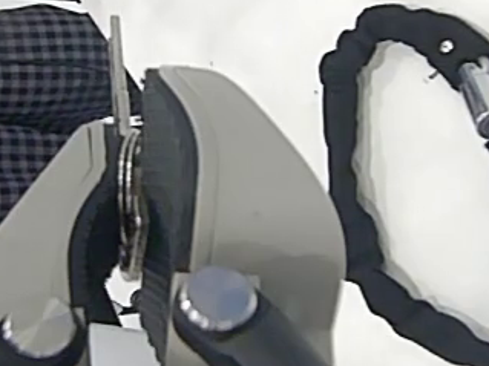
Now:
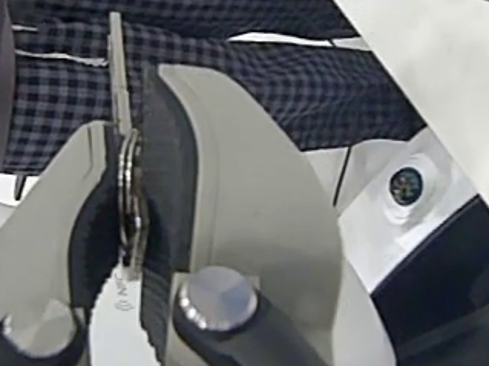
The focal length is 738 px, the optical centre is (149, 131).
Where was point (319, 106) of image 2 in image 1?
hidden
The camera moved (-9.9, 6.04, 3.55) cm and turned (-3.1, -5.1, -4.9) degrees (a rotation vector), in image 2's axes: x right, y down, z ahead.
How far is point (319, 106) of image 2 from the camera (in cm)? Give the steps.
In image 1: hidden, so can't triangulate
Depth ~ 102.3 cm
